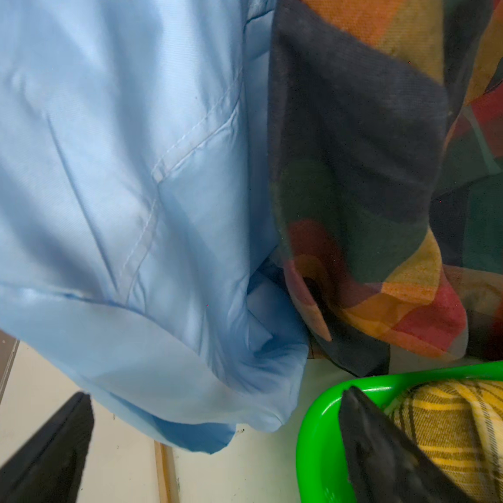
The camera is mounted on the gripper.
Q1. can u tell if the light blue shirt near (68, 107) is left or right of gripper
A1. Left!

Q2. How far must you still advance to be level with the light blue shirt in inches?
A2. Around 0.9in forward.

